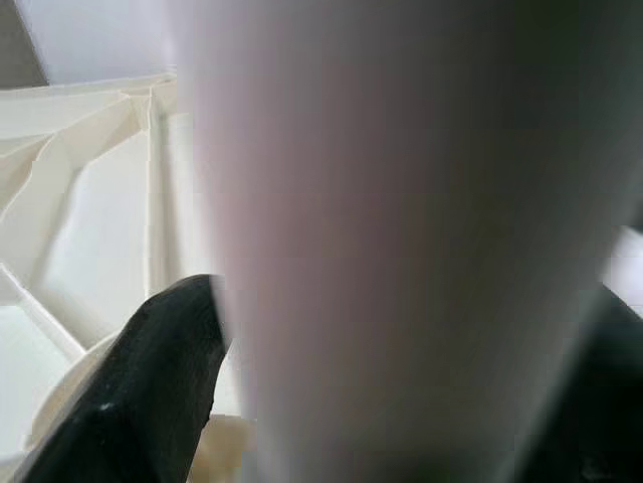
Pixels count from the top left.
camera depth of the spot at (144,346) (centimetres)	6.3
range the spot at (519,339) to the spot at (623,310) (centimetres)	1.6
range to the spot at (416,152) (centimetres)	3.8
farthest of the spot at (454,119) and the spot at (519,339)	spot at (519,339)
